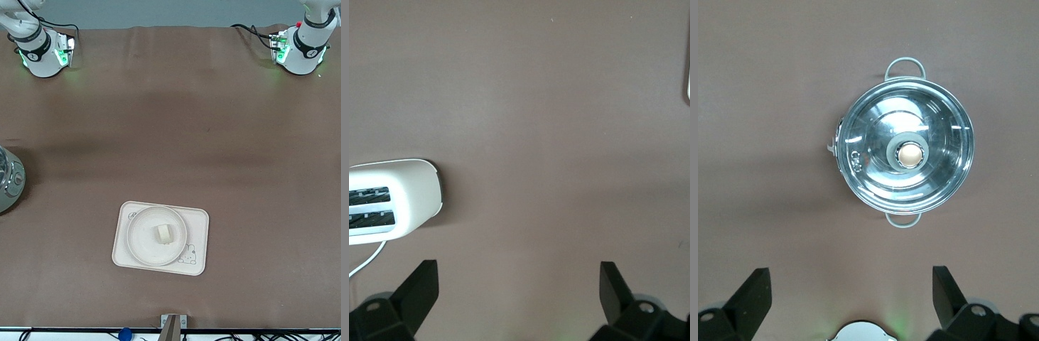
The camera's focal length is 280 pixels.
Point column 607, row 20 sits 55.9 cm from the camera.
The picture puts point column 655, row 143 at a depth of 58.6 cm.
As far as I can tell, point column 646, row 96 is 57.4 cm from the camera.
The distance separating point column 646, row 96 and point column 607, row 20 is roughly 17.7 cm.
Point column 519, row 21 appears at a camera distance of 57.1 cm.
